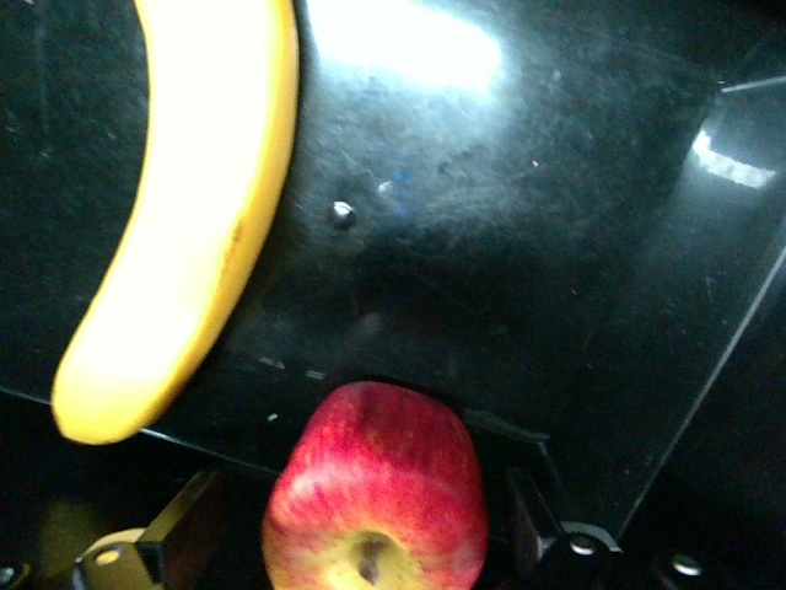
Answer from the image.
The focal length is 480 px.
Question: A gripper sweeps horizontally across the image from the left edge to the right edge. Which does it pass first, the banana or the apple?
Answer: the banana

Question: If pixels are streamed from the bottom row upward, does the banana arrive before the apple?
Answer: no

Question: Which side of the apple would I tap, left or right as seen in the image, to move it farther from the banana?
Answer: left

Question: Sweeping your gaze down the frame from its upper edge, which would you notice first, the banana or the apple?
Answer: the banana

